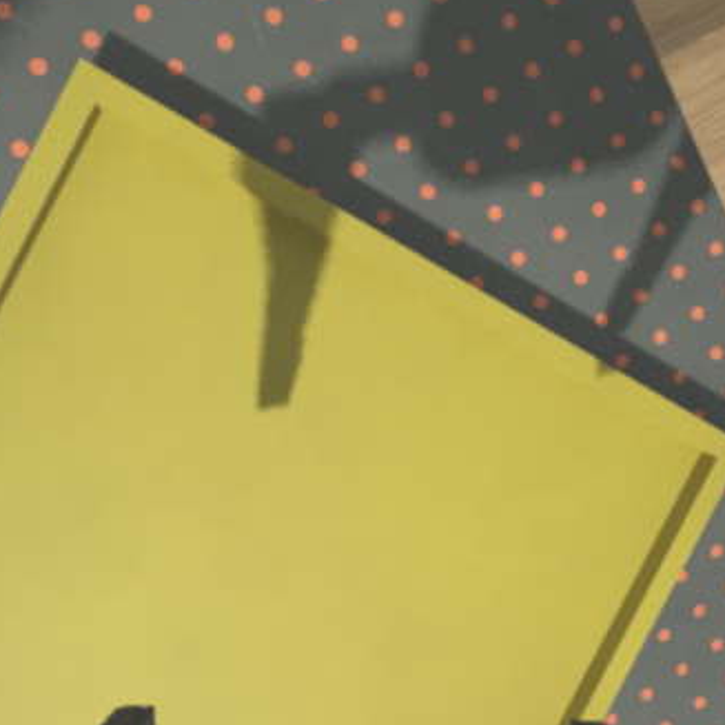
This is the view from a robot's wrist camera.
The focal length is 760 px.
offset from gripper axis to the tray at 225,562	Left 0.046 metres; up 0.003 metres
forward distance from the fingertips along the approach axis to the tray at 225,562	0.069 metres
